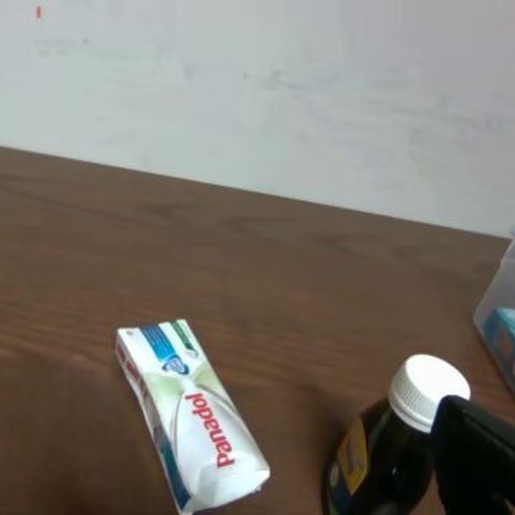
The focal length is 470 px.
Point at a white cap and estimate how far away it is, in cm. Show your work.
Position in the image: (428, 379)
Endpoints: (399, 417), (451, 365)
Span in the image = √((451 − 399)² + (417 − 365)²) = 74 px
Real span ≈ 3.5 cm
Distance from the camera = focal length × real span ÷ span in the image = 470 × 3.5 ÷ 74 = 22.2 cm
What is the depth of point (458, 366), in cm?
39.5
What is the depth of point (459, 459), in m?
0.085
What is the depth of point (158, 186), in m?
0.591
